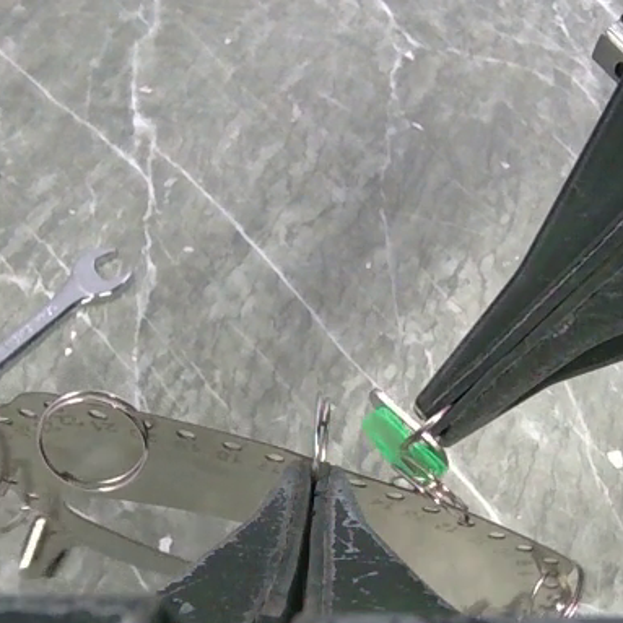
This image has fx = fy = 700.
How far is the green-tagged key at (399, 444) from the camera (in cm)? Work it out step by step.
True size ≈ 2.2 cm
Edges: (368, 417), (438, 478)
Size in the image = sqrt((438 - 368)^2 + (478 - 417)^2) = 93 px
Distance from the camera = focal length * true size / size in the image = 700 * 2.2 / 93 = 16.6 cm
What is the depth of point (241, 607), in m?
0.077
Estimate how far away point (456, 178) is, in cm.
47.1
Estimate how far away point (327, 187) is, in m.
0.454
